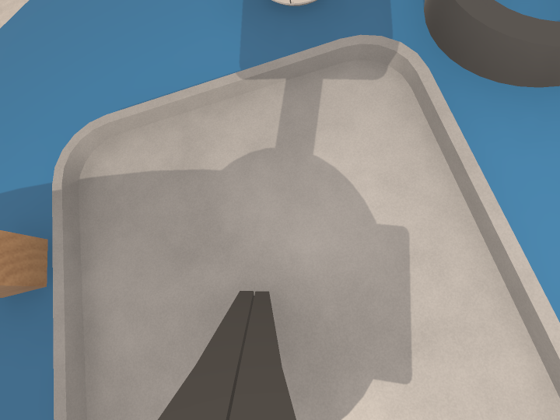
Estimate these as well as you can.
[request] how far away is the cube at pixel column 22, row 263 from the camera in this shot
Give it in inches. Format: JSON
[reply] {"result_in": 5.5}
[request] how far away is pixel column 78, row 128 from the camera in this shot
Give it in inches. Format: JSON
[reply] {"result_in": 6.9}
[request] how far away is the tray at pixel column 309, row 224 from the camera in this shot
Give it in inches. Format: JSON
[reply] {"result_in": 5.3}
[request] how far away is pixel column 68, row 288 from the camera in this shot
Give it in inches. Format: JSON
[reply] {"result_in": 5.3}
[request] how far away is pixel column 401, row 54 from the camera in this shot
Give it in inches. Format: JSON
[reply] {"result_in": 5.5}
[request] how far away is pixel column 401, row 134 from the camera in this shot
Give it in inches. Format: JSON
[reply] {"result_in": 5.5}
